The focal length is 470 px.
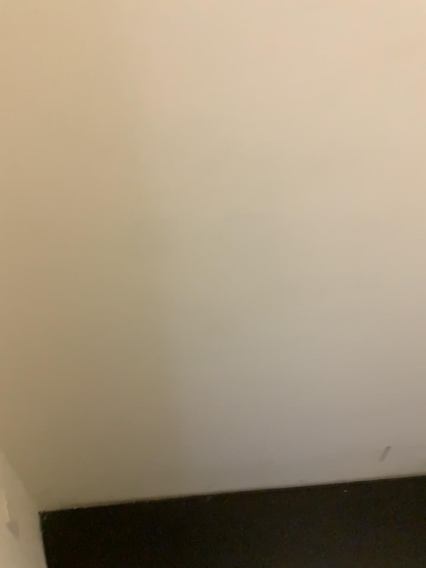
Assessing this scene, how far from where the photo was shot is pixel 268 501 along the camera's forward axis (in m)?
1.48

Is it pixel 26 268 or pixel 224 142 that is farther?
pixel 26 268

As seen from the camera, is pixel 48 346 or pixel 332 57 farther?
pixel 48 346

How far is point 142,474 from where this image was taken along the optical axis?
4.65 ft

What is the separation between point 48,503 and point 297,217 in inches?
48.0

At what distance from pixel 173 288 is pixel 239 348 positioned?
0.78ft

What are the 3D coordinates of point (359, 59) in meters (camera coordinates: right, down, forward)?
(0.22, -0.33, 0.71)

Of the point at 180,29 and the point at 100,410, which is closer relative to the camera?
the point at 180,29

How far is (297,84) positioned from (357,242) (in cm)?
34

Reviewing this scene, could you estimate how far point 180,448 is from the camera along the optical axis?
134 cm

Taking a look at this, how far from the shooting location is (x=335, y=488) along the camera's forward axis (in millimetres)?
1500

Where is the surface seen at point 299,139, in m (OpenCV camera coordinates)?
(0.15, -0.23, 0.79)

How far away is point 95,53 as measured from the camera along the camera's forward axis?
69 centimetres

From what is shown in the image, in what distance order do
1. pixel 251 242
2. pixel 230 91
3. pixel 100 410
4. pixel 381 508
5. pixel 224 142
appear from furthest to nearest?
pixel 381 508 → pixel 100 410 → pixel 251 242 → pixel 224 142 → pixel 230 91

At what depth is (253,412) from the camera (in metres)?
1.26

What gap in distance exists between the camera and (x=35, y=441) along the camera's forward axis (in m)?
1.26

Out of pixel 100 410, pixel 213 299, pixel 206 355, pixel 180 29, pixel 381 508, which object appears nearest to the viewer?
pixel 180 29

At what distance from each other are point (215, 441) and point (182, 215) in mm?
746

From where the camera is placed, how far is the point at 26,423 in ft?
3.98

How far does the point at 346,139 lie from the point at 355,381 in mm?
666

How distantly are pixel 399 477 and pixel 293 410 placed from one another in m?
0.54

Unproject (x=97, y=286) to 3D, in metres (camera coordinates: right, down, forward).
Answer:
(-0.23, 0.02, 0.95)

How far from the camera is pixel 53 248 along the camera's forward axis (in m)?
0.89
